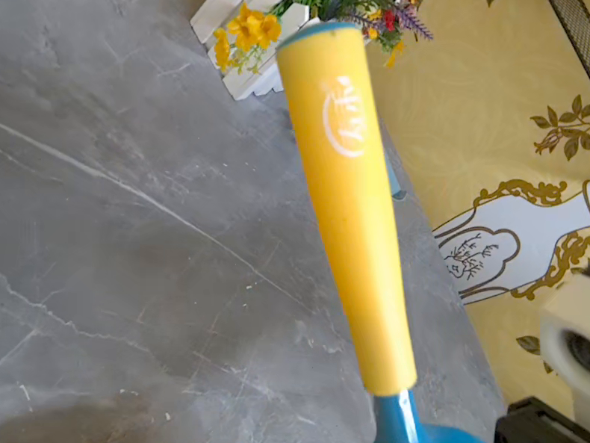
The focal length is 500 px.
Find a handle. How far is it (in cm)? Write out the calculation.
Location: (324, 54)
Endpoints: (315, 25), (384, 396)
Size in the image = √((384 − 315)² + (396 − 25)²) = 377 px
Physical size ≈ 9.8 cm
Distance = focal length × physical size ÷ size in the image = 500 × 9.8 ÷ 377 = 13.0 cm
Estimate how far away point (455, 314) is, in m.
0.687
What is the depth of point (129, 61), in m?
0.437
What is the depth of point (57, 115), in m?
0.366
